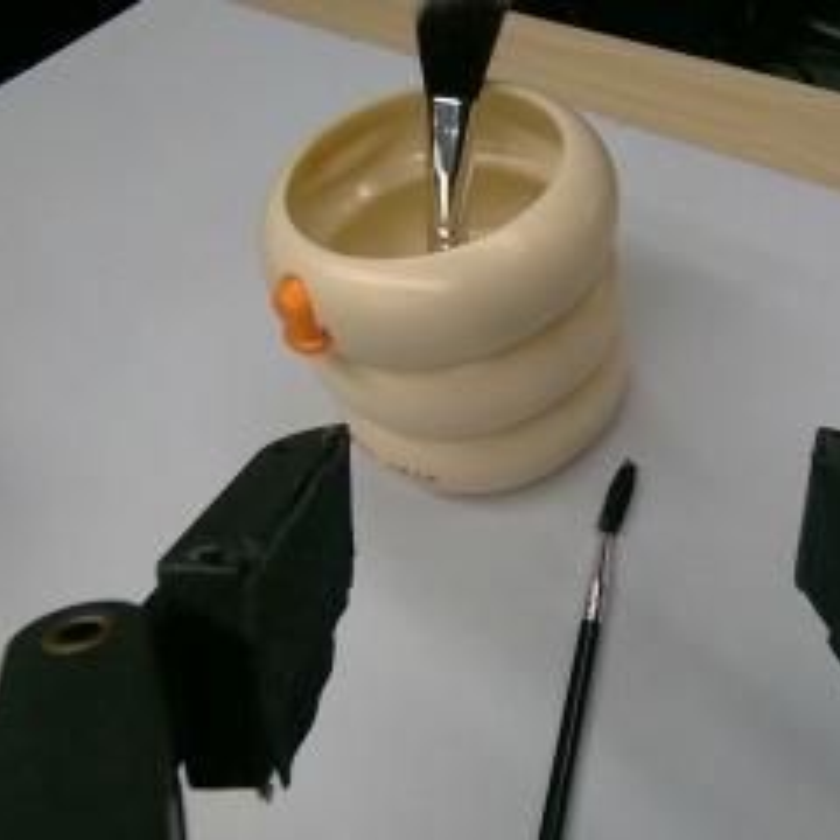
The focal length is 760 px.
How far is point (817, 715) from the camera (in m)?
0.198
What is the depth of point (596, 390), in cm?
23.8
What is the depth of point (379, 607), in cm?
23.8
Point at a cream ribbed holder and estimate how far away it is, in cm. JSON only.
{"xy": [460, 341], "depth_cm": 19.2}
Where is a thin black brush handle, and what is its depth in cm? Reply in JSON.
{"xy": [572, 715], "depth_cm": 20.6}
